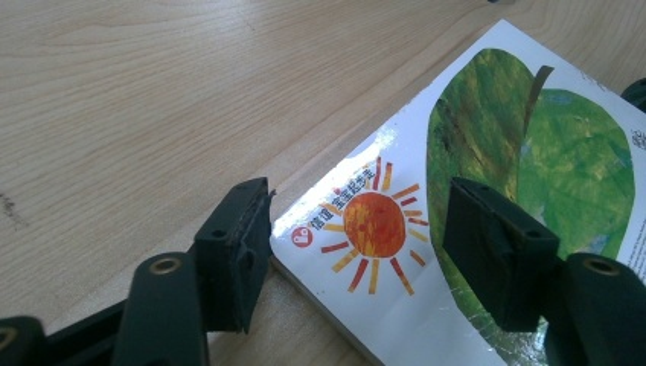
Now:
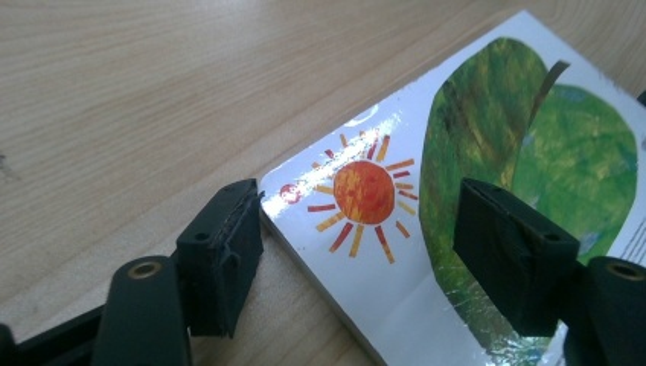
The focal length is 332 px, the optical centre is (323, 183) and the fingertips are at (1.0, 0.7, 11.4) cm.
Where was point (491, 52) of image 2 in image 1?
[477, 65]
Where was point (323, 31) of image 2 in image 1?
[315, 58]
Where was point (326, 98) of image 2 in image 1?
[320, 125]
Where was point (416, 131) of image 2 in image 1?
[417, 155]
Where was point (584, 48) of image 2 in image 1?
[575, 55]
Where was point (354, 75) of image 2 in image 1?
[347, 100]
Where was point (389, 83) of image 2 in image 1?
[382, 106]
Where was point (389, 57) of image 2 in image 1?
[381, 79]
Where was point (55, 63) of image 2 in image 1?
[59, 108]
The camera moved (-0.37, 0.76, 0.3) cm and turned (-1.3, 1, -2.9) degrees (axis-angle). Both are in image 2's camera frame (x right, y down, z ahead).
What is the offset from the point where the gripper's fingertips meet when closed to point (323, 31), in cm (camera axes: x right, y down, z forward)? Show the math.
Match in image 1: (315, 58)
Lens distortion: small
Without the rotation = (315, 58) rotated by (1.3, -1, 2.9) degrees = (316, 49)
Parallax in y = 49 - 31 = 18 px
Pixels from centre = 49 - 183 = -134 px
Depth = (focal length * move down - pixels from centre * move ahead) / parallax = (332 * 0.76 - (-134) * 0.3) / 18 = (252.32 - (-40.2)) / 18 = 292.52 / 18 = 16.3 cm
Right of the camera = (x - centre x) * depth / focal length = (323 - 323) * 16.3 / 332 = 0.0 cm
Down from the camera = (y - centre y) * depth / focal length = (31 - 183) * 16.3 / 332 = -7.5 cm
From the fingertips = (right, down, depth) - fingertips = (0.0, -7.5, 16.3) - (1.0, 0.7, 11.4) = (-1.0, -8.2, 4.9) cm
Between the fingers? no
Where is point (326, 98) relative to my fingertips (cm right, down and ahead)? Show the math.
Match in image 1: (320, 125)
Lens distortion: small
Without the rotation = (320, 125) rotated by (1.3, -1, 2.9) degrees = (317, 117)
Parallax in y = 117 - 98 = 19 px
Pixels from centre = 117 - 183 = -66 px
Depth = (focal length * move down - pixels from centre * move ahead) / parallax = (332 * 0.76 - (-66) * 0.3) / 19 = (252.32 - (-19.8)) / 19 = 272.12 / 19 = 14.3 cm
Right of the camera = (x - centre x) * depth / focal length = (326 - 323) * 14.3 / 332 = 0.1 cm
Down from the camera = (y - centre y) * depth / focal length = (98 - 183) * 14.3 / 332 = -3.7 cm
From the fingertips = (right, down, depth) - fingertips = (0.1, -3.7, 14.3) - (1.0, 0.7, 11.4) = (-0.9, -4.4, 2.9) cm
Between the fingers? no
